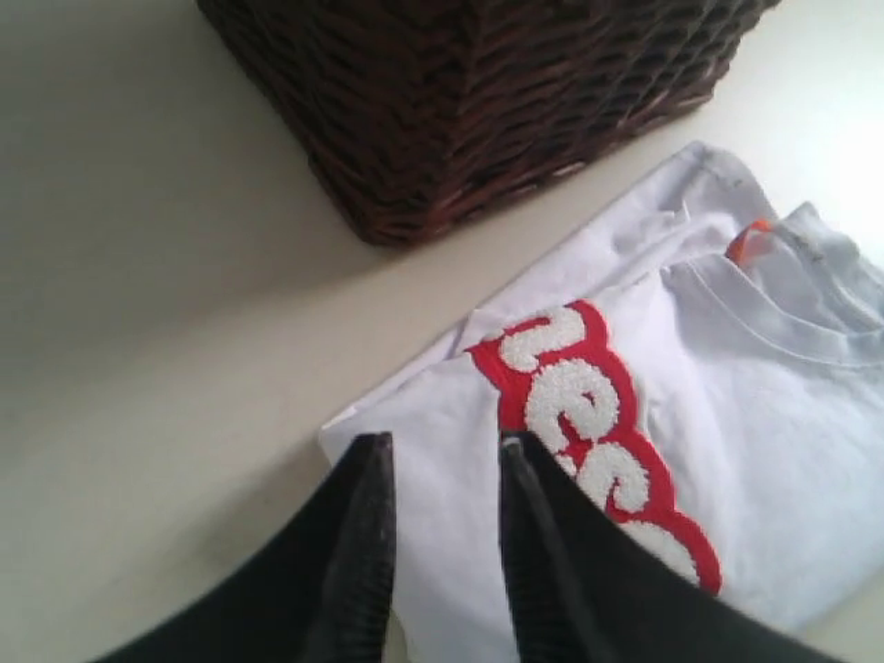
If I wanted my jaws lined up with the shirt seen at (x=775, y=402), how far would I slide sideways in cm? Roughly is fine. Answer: right 17 centimeters
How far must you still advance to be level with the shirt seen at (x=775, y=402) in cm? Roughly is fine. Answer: 21 centimeters
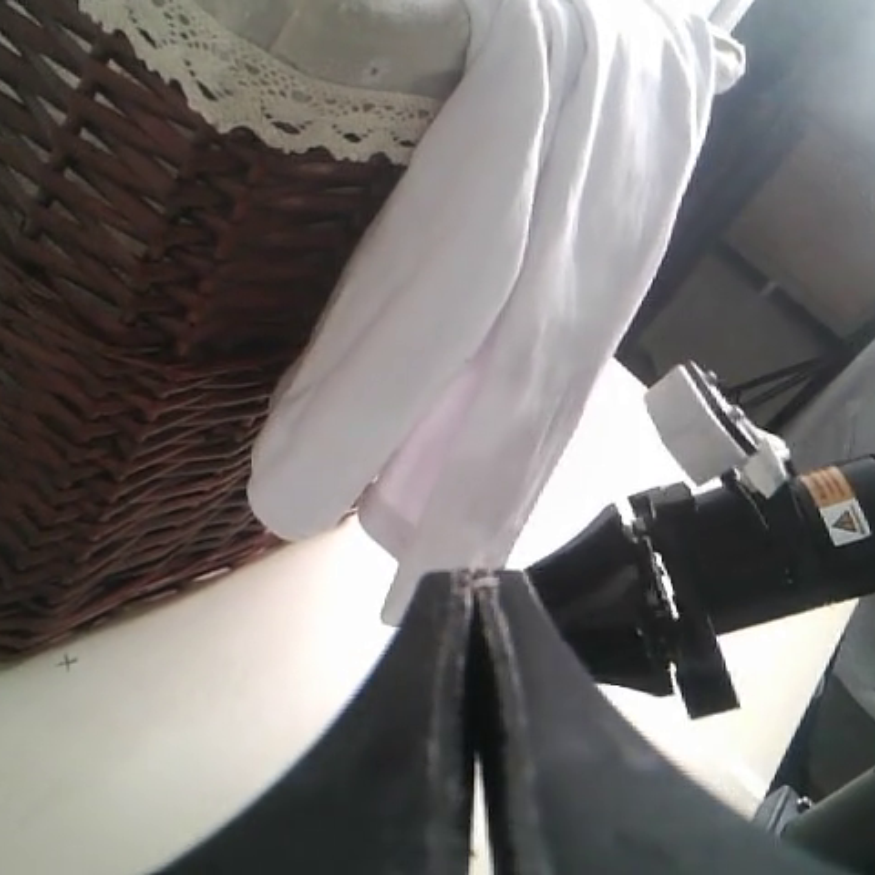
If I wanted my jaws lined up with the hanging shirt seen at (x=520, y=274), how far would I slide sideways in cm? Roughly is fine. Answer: right 2 centimeters
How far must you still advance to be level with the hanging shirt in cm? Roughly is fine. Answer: 20 centimeters
